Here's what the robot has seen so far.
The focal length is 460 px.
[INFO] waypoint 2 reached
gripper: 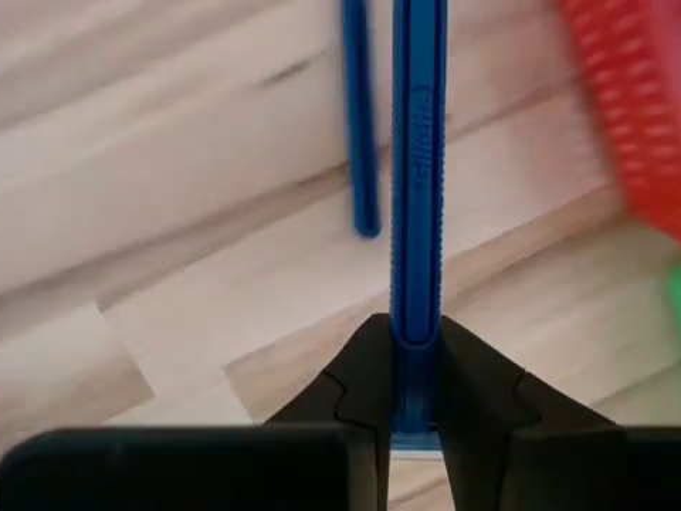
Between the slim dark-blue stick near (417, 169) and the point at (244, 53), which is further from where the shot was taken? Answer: the point at (244, 53)
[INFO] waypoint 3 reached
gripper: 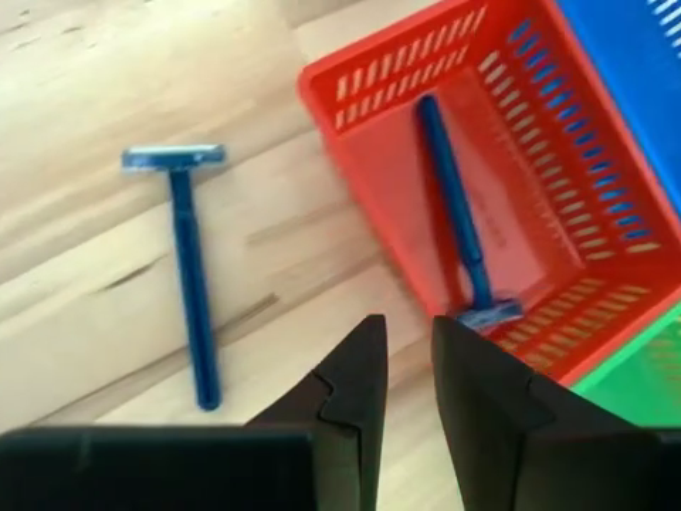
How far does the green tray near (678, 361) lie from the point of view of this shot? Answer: 0.212 m
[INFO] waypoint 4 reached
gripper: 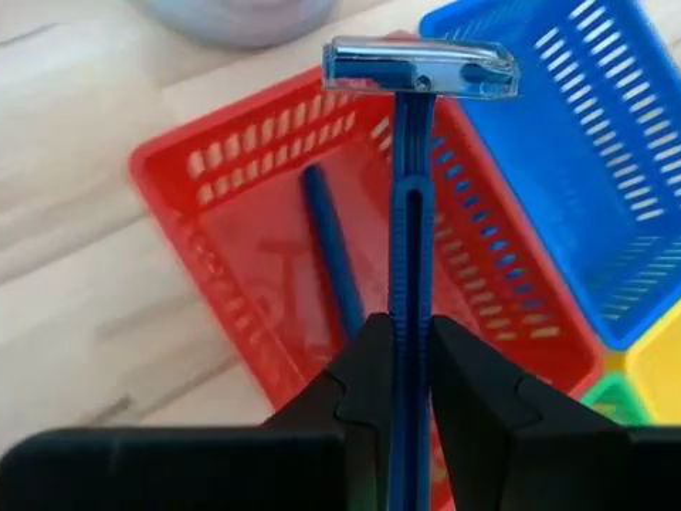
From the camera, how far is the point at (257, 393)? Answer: 0.190 m
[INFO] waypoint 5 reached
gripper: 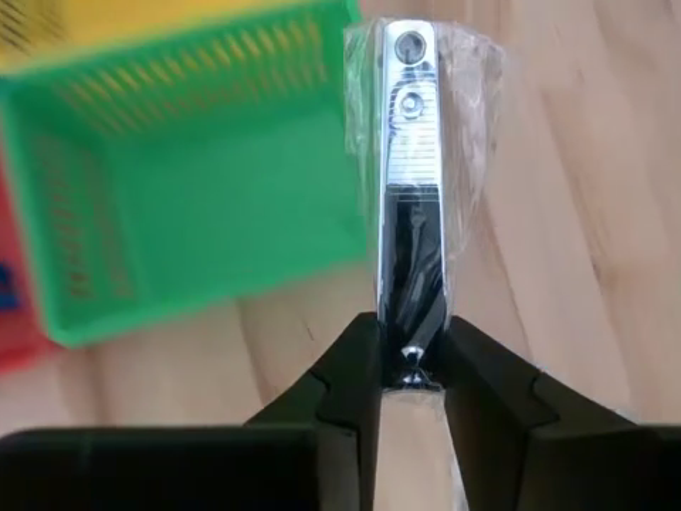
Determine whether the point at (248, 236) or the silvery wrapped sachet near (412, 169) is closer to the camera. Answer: the silvery wrapped sachet near (412, 169)
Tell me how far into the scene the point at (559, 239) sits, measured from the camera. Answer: 0.234 m
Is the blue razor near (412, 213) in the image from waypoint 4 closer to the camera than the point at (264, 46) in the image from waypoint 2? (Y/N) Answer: Y
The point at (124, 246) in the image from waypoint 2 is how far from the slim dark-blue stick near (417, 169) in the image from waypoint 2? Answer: 0.133 m
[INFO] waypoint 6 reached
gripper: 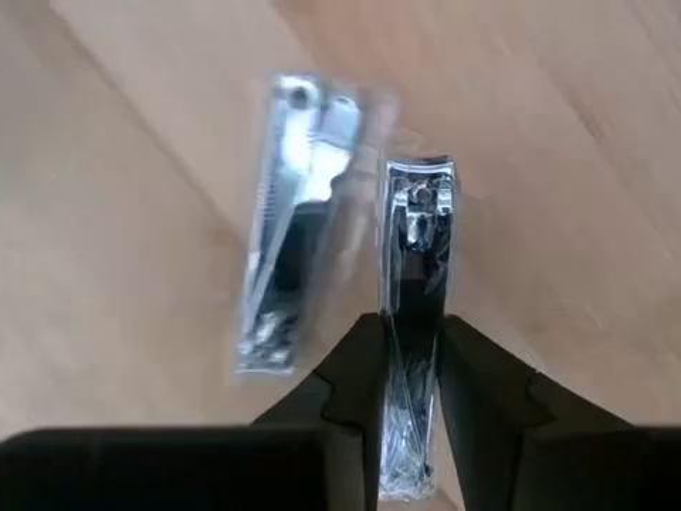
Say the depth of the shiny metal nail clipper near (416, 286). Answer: 0.096 m
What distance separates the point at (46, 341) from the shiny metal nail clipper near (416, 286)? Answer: 0.109 m
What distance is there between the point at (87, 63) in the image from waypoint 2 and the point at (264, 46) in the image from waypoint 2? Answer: 0.060 m
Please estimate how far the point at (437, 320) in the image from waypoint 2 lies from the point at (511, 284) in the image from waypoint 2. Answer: 0.115 m
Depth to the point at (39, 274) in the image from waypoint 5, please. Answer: 0.181 m
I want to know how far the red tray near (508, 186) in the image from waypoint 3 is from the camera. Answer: 0.228 m
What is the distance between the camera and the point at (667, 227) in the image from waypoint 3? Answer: 0.181 m
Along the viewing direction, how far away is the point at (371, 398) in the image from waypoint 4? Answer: 0.066 m
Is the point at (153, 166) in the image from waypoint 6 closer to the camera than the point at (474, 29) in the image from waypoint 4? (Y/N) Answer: Y
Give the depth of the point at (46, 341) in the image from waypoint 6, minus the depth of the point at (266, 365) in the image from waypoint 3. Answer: -0.070 m
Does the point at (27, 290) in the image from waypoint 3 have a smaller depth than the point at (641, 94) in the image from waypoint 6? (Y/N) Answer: N
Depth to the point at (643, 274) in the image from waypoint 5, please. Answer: 0.232 m
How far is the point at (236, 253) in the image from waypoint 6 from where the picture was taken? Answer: 0.128 m
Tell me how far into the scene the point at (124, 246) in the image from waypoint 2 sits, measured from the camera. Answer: 0.175 m
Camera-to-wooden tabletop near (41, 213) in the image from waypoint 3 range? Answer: 0.197 m
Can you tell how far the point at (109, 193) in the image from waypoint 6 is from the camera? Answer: 0.129 m
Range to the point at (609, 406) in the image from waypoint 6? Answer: 0.125 m
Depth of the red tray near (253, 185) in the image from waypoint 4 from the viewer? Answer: 0.198 m
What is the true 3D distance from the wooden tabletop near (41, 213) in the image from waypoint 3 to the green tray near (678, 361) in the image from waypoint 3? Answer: 0.298 m
